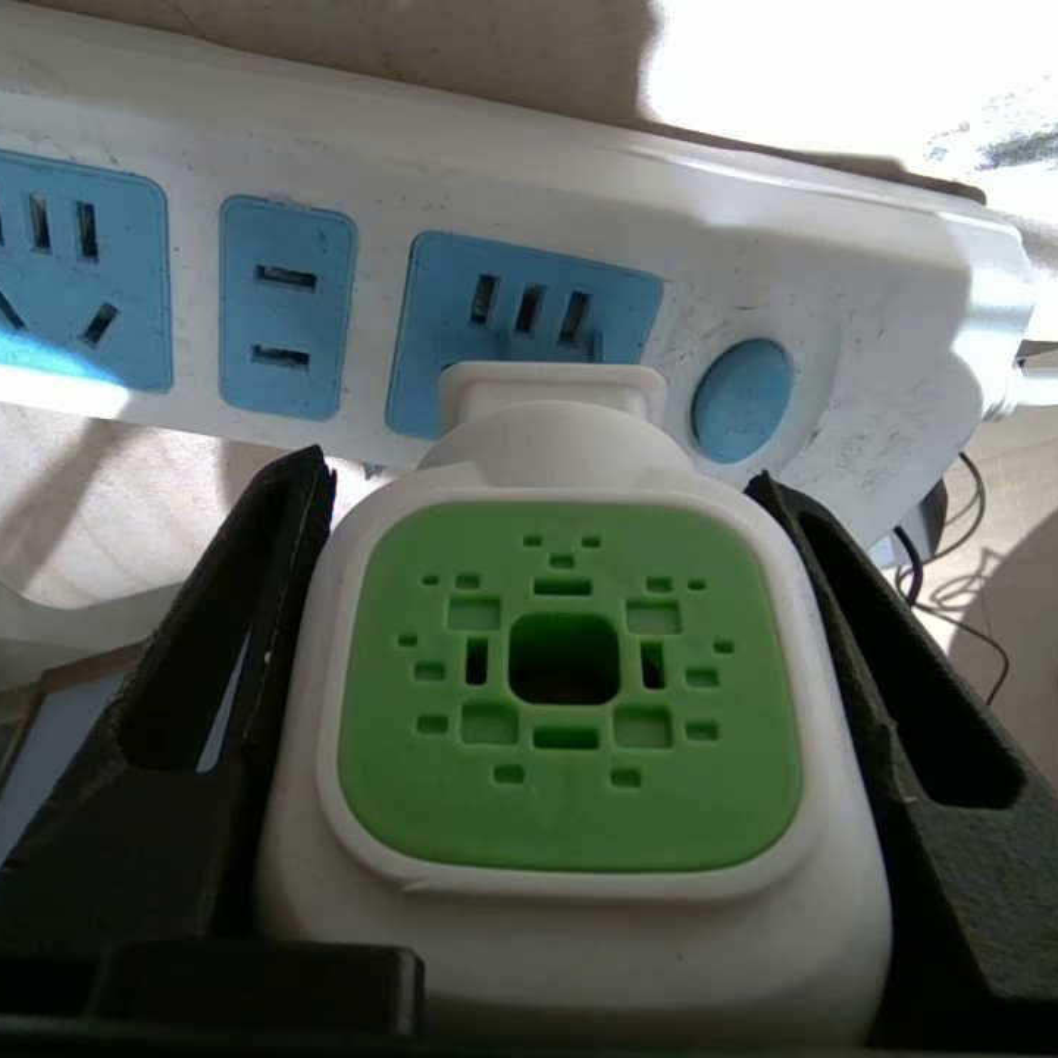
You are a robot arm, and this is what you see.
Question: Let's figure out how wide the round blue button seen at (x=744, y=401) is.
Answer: 1.5 cm

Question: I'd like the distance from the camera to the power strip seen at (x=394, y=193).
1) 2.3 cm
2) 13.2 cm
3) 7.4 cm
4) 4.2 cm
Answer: 2

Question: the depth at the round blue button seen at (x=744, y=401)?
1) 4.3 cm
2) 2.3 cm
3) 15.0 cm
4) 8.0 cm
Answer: 3

